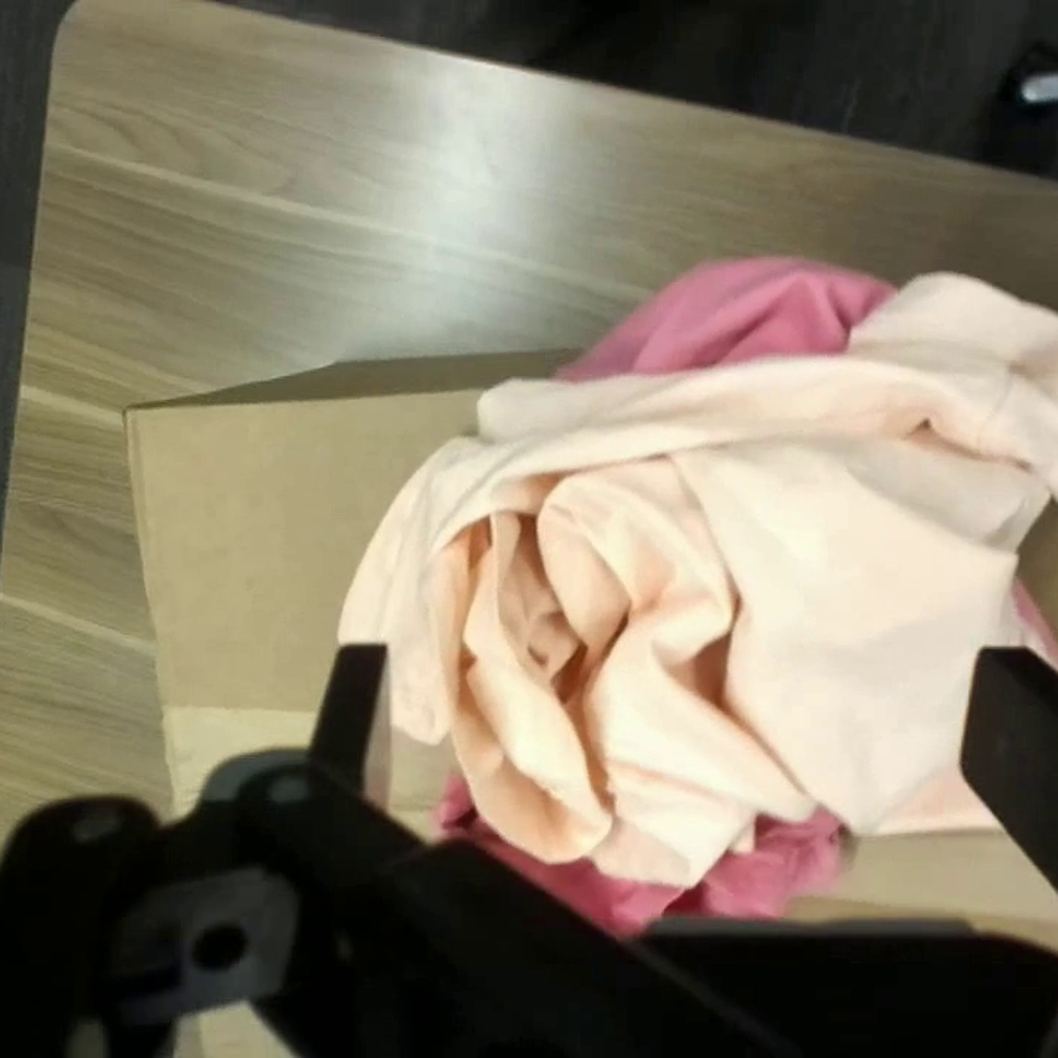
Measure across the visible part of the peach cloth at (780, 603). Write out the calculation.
Real span ≈ 15.1 cm
Opposite edges: (720, 367), (835, 817)
Apparent span = sqrt((835 - 720)^2 + (817 - 367)^2) = 464 px
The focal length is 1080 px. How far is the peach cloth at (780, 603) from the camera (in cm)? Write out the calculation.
Distance = focal length * real span / apparent span = 1080 * 15.1 / 464 = 35.1 cm
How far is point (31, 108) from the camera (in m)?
1.495
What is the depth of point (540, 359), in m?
0.600
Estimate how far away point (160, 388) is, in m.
0.747
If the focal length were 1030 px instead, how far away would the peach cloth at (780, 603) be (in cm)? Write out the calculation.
Distance = focal length * real span / apparent span = 1030 * 15.1 / 464 = 33.5 cm
